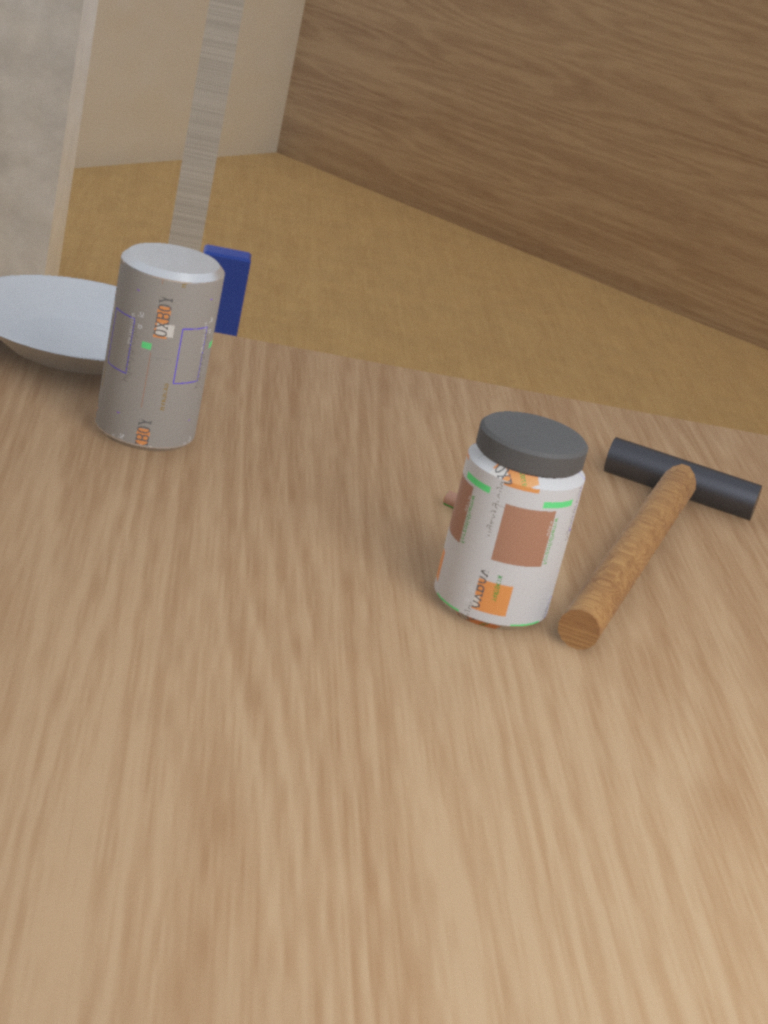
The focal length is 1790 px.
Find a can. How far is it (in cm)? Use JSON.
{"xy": [158, 346], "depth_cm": 112.8}
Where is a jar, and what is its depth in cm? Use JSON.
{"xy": [511, 520], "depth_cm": 100.2}
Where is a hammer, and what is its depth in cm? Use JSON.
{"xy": [647, 529], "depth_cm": 115.5}
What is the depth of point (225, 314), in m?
2.774
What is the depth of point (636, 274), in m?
4.320
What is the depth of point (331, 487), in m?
1.172
